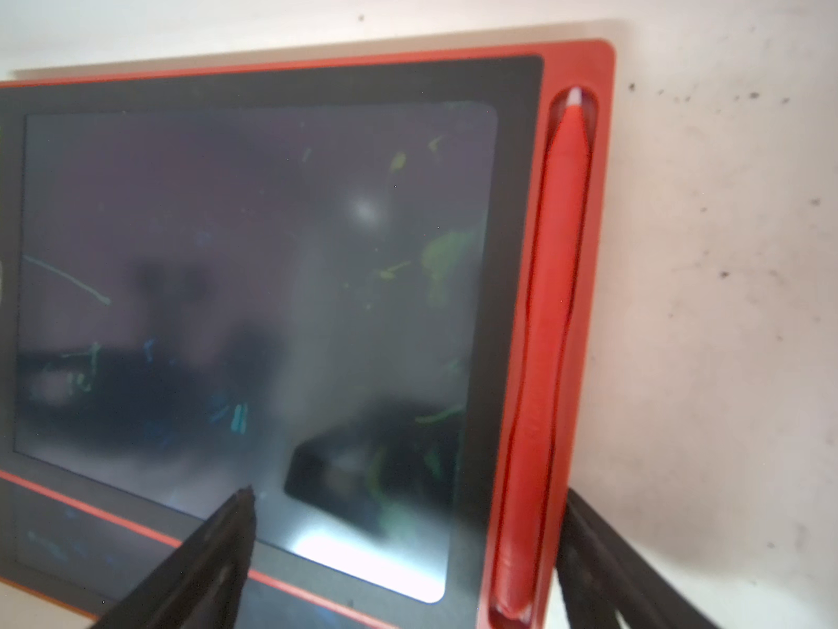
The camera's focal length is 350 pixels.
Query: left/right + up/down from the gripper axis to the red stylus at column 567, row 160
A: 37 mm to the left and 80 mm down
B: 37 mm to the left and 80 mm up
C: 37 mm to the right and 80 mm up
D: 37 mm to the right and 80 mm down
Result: C
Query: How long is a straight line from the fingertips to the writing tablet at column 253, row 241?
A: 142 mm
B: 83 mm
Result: B
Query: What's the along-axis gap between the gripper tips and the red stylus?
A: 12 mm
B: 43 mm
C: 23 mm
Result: C
